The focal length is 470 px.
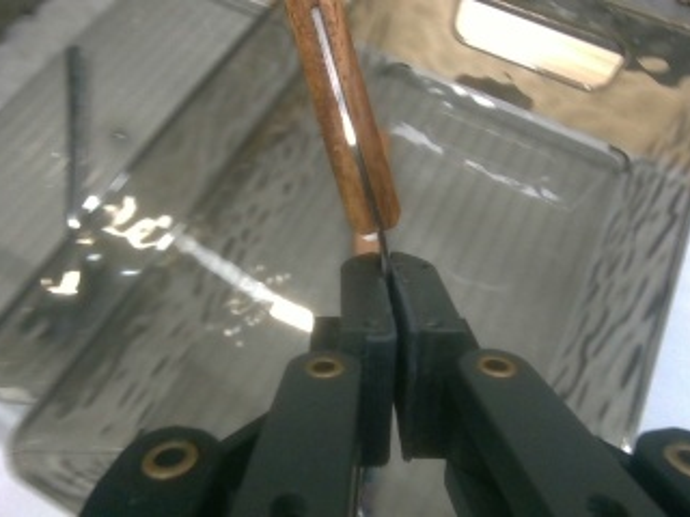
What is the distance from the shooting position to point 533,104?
0.262 meters

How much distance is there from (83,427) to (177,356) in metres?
0.055

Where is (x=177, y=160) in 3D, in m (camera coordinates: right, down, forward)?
(-0.065, -0.038, 0.182)

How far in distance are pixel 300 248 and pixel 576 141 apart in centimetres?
16.6

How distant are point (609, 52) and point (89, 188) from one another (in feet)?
0.874

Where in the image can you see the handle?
(339,119)

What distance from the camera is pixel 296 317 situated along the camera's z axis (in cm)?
22.1

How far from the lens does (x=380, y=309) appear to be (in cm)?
8.6

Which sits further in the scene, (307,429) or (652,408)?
(652,408)

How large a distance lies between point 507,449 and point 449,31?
247 millimetres

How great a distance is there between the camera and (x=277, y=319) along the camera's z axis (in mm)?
220

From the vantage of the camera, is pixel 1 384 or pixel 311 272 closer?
pixel 1 384

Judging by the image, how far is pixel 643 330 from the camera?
152 mm

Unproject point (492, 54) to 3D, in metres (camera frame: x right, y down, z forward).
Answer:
(0.079, -0.109, 0.250)

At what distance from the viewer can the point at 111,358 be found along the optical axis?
152 millimetres

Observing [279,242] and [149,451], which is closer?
[149,451]

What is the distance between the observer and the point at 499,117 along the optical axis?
0.271 m

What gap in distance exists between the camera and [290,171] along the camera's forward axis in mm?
218
